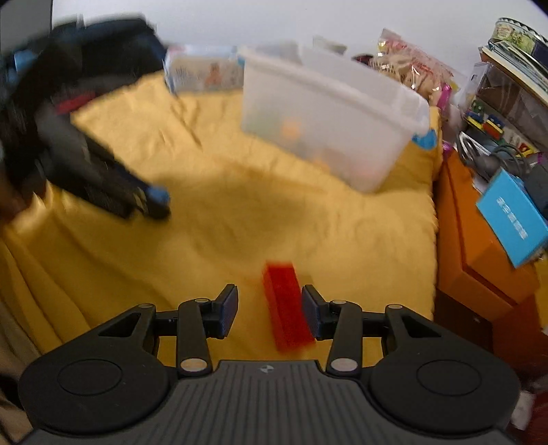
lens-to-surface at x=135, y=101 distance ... 388 mm.
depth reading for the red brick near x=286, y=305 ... 189 mm.
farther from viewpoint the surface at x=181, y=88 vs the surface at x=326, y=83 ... The surface at x=181, y=88.
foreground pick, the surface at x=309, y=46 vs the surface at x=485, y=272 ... The surface at x=485, y=272.
